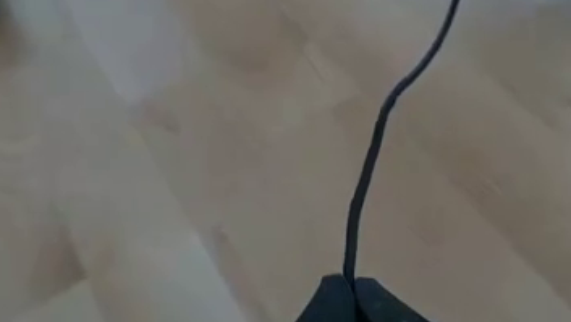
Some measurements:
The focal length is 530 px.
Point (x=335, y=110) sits 21.3 centimetres from the camera.
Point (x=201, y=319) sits 17.4 centimetres from the camera.
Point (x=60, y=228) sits 20.6 centimetres from the camera.
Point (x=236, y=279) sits 18.0 centimetres from the camera.
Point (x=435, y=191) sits 18.4 centimetres from the camera.
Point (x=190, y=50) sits 24.8 centimetres from the camera.
